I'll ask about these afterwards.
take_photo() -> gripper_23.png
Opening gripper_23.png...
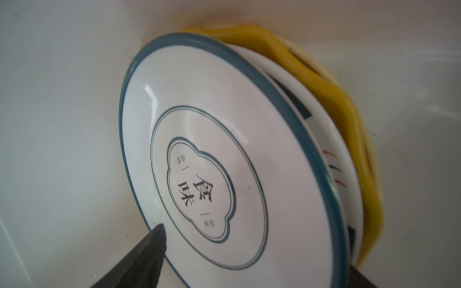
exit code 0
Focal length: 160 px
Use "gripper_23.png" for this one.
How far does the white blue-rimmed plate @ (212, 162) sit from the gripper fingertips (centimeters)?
Looks like 4 centimetres.
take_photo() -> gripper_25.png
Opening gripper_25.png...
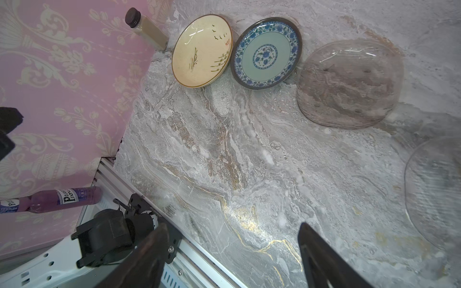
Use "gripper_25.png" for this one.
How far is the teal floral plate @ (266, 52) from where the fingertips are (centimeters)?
It's 36 centimetres.
